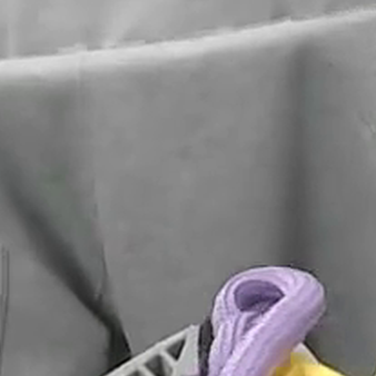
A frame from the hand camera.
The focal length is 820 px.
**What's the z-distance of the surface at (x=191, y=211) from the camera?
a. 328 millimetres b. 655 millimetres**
b.

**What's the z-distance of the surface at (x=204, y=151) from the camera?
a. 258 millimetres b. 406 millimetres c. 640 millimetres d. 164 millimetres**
c.

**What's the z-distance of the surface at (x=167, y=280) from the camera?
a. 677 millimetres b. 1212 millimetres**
a.

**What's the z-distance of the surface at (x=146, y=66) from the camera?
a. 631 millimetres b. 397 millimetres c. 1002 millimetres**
a.

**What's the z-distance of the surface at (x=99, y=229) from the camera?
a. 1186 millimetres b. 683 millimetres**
b.

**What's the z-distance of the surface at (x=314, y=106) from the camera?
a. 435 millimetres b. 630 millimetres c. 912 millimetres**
b.

